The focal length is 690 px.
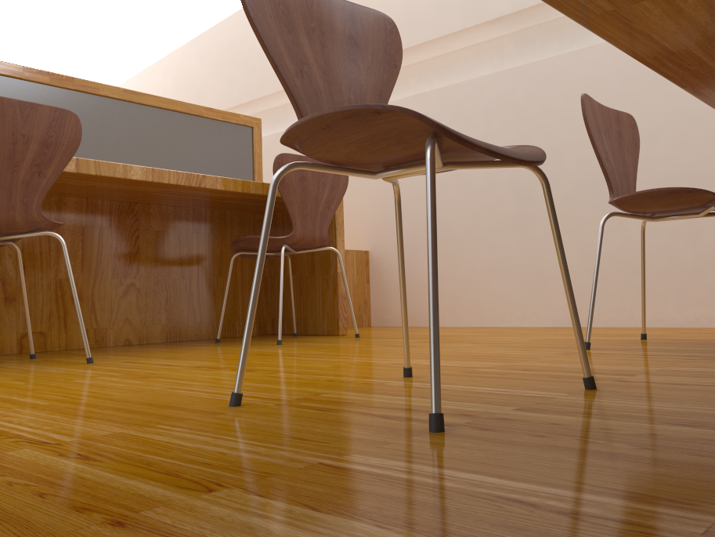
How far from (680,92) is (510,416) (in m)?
2.34

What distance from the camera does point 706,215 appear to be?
1831mm

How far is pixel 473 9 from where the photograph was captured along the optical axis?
339 centimetres

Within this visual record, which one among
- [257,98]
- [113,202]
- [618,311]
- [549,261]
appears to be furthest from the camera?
[257,98]

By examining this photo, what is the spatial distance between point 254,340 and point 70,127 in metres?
1.16

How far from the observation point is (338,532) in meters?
0.45

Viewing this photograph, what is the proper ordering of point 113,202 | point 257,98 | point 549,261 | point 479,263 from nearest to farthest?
point 113,202 < point 549,261 < point 479,263 < point 257,98

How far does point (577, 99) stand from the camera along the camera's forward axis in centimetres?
302

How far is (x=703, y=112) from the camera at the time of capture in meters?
2.68

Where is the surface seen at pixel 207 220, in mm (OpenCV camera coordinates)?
(-648, -206, 2992)

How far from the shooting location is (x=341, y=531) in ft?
1.48

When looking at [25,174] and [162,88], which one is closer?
[25,174]

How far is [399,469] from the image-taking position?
1.99 feet

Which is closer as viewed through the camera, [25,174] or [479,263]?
[25,174]

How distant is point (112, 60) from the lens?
6.00 meters

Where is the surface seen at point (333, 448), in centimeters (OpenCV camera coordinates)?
(-2, 18, 70)

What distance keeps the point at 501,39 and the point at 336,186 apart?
1441mm

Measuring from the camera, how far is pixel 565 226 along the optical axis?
3055 millimetres

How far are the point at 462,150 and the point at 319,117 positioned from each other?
0.21 metres

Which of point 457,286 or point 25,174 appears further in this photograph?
point 457,286

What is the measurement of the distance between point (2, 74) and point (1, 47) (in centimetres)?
610

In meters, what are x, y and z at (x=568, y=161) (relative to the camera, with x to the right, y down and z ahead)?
(0.93, -0.47, 3.05)

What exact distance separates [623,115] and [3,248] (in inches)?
81.1
